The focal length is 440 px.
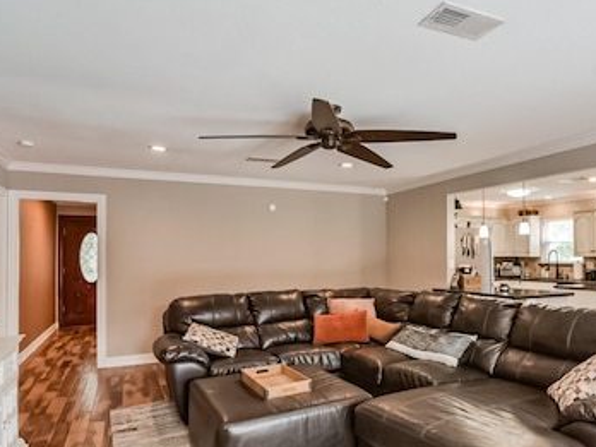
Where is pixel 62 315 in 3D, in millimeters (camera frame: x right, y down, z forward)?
(-4466, 1840, 8949)

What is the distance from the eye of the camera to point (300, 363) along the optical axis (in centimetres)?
382

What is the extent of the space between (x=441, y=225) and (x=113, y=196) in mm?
4364

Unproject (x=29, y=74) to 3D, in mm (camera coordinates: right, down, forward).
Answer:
(-1586, -881, 2916)

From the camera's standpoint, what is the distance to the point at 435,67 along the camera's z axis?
2.62 meters

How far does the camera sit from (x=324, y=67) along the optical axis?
268cm

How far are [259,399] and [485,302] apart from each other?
2076 millimetres

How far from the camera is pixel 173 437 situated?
3.32 meters

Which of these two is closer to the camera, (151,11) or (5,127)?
(151,11)

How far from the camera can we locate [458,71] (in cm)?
265

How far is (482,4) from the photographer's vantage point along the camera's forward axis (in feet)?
6.36

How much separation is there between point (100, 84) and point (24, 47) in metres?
0.53

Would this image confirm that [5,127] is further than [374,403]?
Yes

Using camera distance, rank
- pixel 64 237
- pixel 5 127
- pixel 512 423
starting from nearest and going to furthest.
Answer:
1. pixel 512 423
2. pixel 5 127
3. pixel 64 237

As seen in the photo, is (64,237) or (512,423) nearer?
(512,423)

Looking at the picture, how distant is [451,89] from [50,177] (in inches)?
186

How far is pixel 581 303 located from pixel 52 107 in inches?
249

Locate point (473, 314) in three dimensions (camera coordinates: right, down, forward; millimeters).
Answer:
(1522, 787, 3569)

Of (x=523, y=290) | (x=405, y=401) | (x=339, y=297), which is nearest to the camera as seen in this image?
(x=405, y=401)

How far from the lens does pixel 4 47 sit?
2565mm

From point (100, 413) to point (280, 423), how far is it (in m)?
2.22

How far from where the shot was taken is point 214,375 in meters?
3.63

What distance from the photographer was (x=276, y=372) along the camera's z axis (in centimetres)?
312
